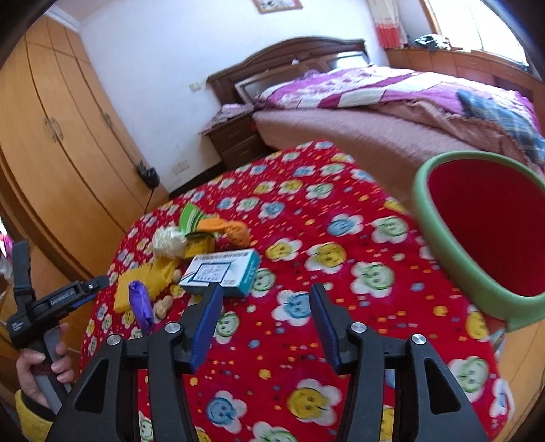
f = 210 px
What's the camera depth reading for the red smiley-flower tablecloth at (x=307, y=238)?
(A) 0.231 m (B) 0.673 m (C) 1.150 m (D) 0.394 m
A

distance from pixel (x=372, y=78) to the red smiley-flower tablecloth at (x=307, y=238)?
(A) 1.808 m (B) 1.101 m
A

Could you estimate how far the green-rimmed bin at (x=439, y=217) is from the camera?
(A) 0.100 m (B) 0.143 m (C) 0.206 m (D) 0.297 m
B

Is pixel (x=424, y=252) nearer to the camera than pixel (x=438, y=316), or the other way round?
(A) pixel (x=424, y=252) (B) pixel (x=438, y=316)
B

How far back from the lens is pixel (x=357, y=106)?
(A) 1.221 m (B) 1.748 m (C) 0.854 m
C

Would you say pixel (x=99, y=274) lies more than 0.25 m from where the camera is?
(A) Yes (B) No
A

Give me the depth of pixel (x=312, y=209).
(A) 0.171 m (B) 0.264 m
B

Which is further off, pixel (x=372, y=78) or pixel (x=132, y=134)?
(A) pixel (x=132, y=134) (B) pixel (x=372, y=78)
A

